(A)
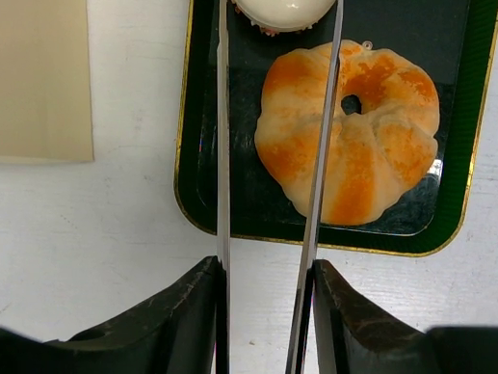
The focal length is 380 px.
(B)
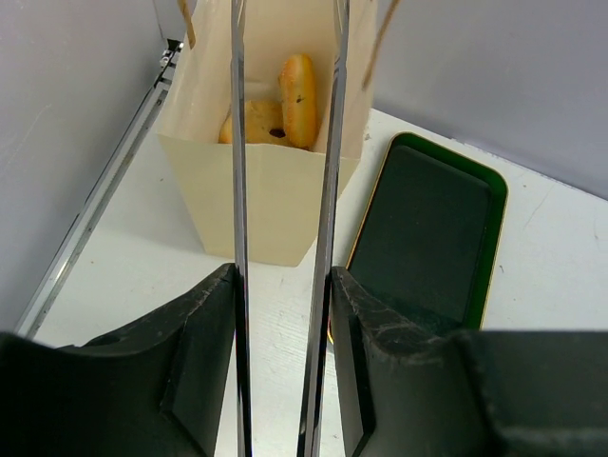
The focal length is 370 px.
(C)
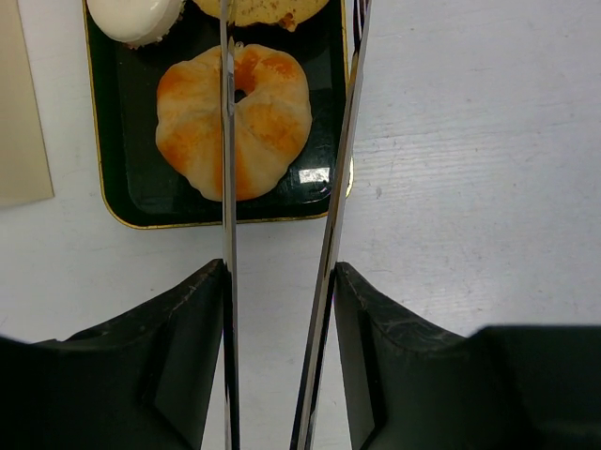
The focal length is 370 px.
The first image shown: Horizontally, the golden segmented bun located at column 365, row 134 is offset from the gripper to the right.
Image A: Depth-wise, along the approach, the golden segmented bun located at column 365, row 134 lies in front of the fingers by 85 mm.
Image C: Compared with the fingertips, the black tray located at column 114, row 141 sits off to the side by 131 mm to the left.
